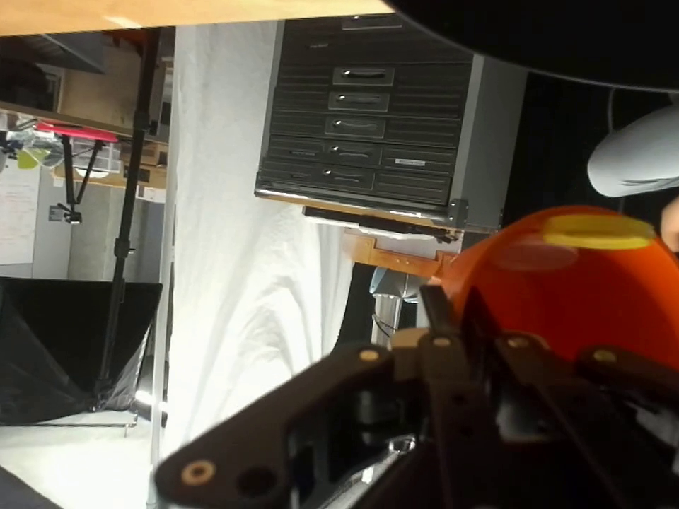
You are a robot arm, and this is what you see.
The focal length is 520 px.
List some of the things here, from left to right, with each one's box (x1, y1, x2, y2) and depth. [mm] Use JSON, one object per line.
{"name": "white curtain", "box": [163, 22, 352, 454], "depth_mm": 2386}
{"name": "black drawer cabinet", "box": [255, 15, 526, 231], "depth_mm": 1506}

